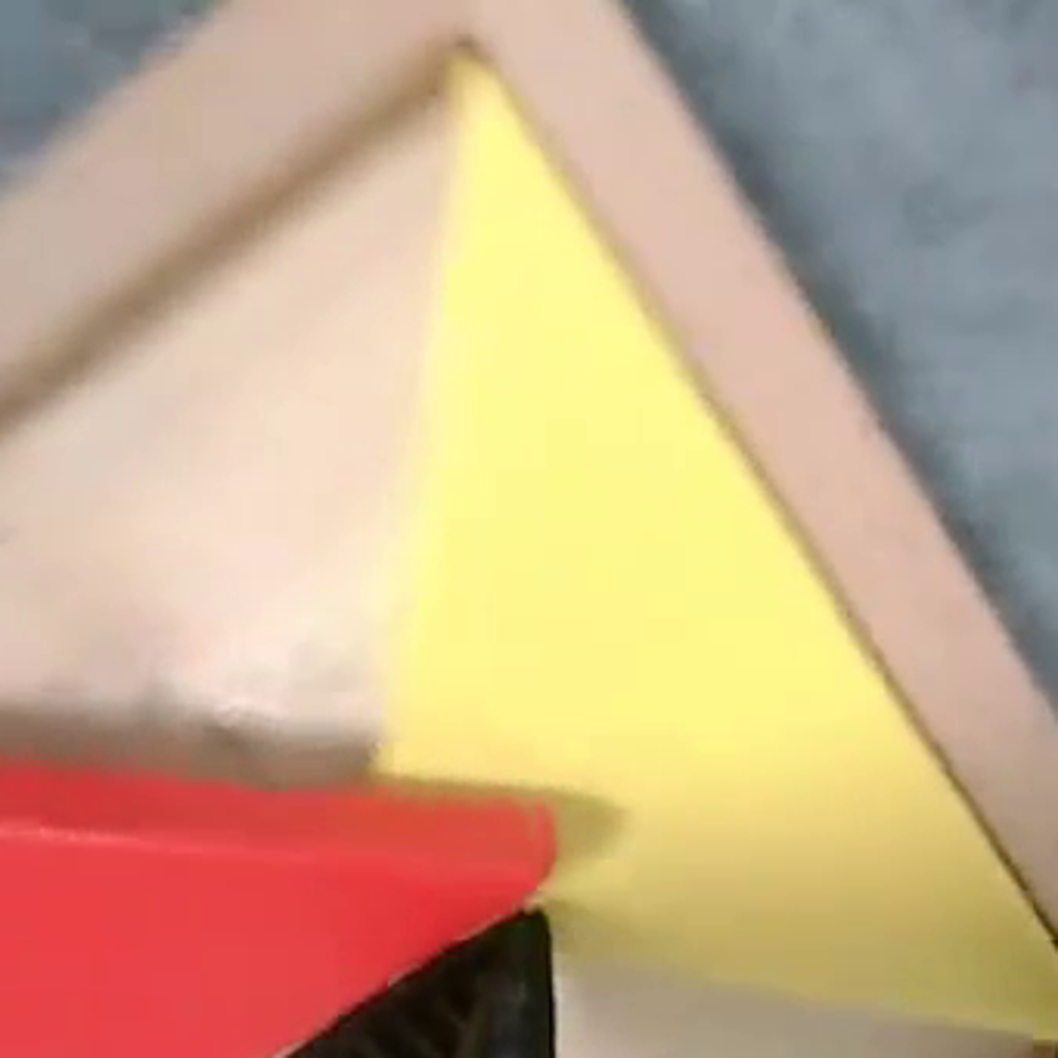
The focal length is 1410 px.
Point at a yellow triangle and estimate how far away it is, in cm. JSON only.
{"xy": [625, 646], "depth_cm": 11.9}
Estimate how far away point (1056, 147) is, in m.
0.117
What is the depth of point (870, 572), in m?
0.119
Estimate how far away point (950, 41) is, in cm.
11.4
